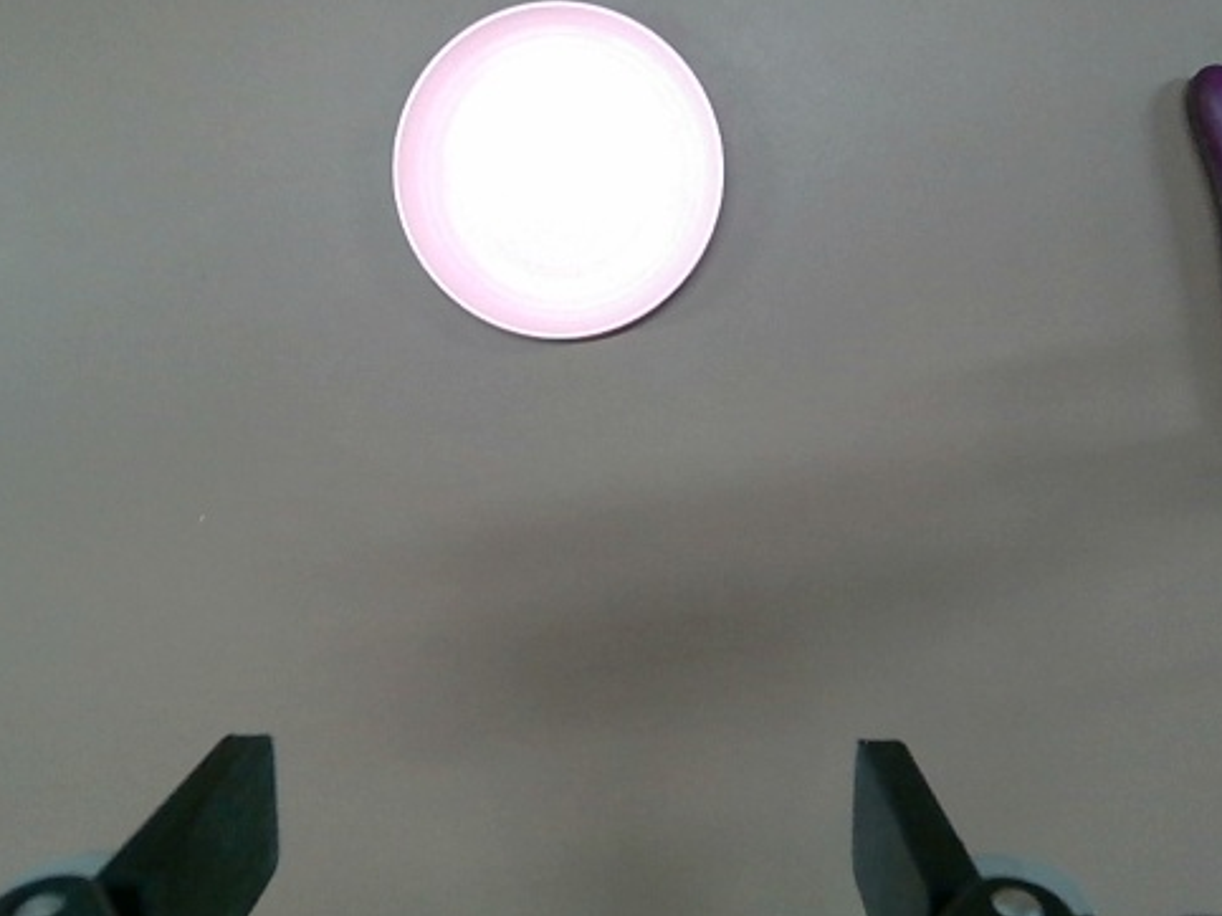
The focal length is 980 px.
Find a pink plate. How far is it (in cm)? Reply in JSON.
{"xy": [557, 158], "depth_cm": 59.8}
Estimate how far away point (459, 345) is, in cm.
62.4
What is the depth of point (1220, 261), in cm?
60.3
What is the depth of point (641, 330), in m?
0.62
